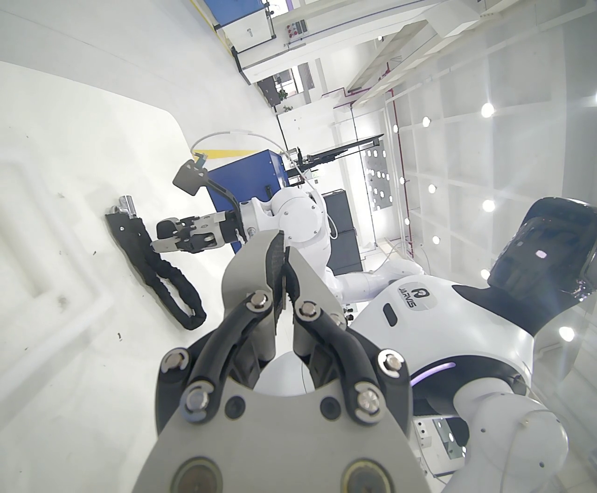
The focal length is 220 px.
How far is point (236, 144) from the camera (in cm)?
312.5
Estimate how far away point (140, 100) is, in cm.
140.7
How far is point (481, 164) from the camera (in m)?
3.942
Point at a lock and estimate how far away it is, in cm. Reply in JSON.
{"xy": [154, 272], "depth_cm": 39.0}
